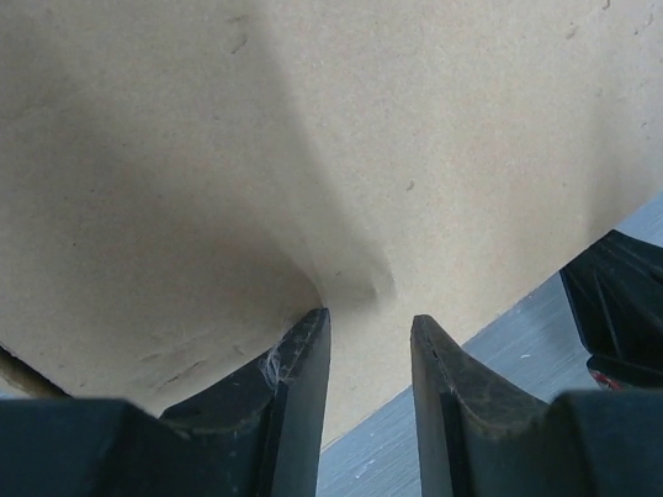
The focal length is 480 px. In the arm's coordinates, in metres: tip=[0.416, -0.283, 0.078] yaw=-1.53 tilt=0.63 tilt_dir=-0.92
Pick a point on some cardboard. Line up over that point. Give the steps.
Cardboard: at (224, 148)
Spot straight below the gripper: (362, 311)
Gap right in the image ≈ -0.035 m
Gap up in the image ≈ 0.057 m
Image right, in the arm's axes = (cos(yaw), sin(yaw)) = (cos(-1.53), sin(-1.53)) = (0.041, -0.999)
Image up, in the arm's axes = (-sin(yaw), cos(yaw)) = (0.999, 0.041)
Move = gap right × image right + gap up × image up = -0.035 × (0.041, -0.999) + 0.057 × (0.999, 0.041) = (0.056, 0.037) m
Goal = tip + move = (0.416, -0.283) + (0.056, 0.037) = (0.472, -0.246) m
Length of the move = √(0.056² + 0.037²) = 0.067 m
Lined up already (within 0.02 m)? 0.067 ≥ 0.02, so no
